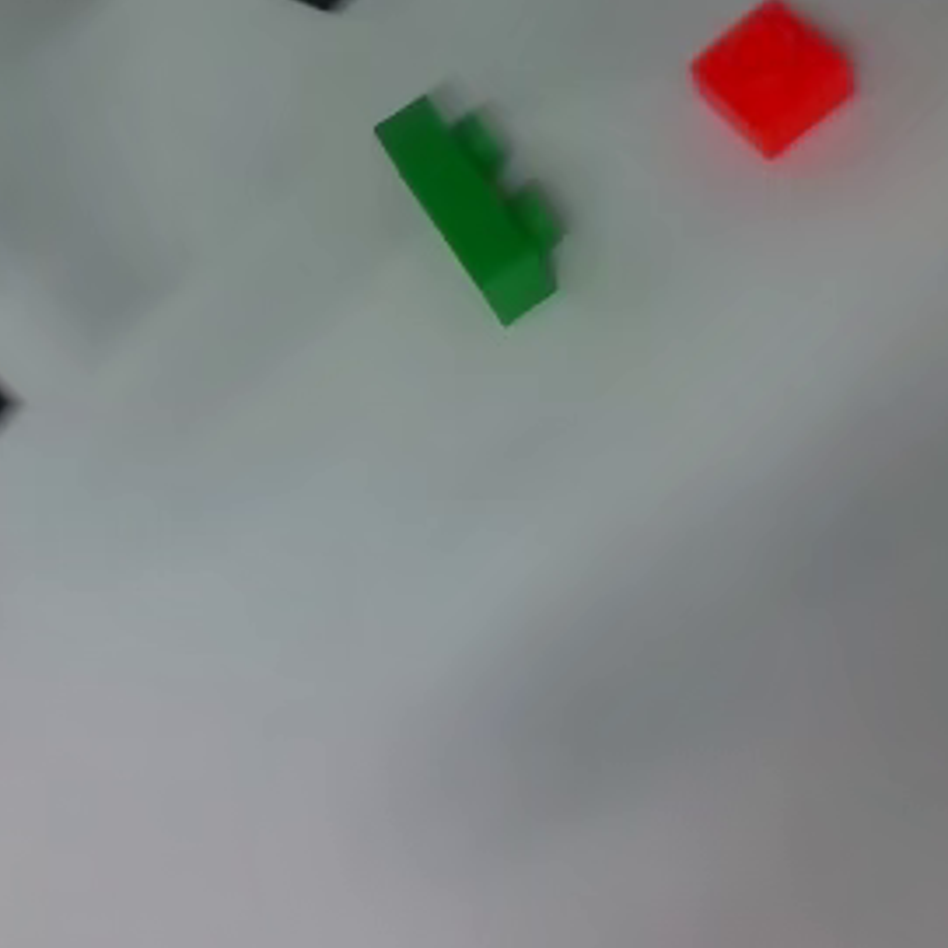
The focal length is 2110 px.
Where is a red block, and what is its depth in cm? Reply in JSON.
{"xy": [774, 75], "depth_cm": 29.4}
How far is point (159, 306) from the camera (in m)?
0.33
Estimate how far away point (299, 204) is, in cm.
32.7
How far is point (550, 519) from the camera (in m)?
0.29
